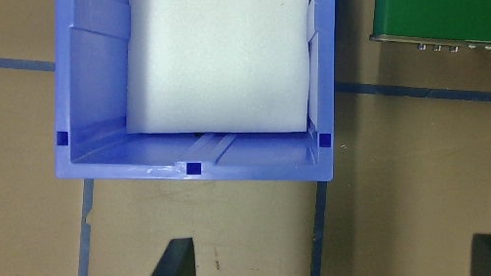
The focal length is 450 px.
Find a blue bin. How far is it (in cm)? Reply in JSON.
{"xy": [95, 147], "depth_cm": 36.2}
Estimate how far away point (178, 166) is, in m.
0.33
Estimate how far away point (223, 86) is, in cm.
42.5
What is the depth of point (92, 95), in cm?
36.1
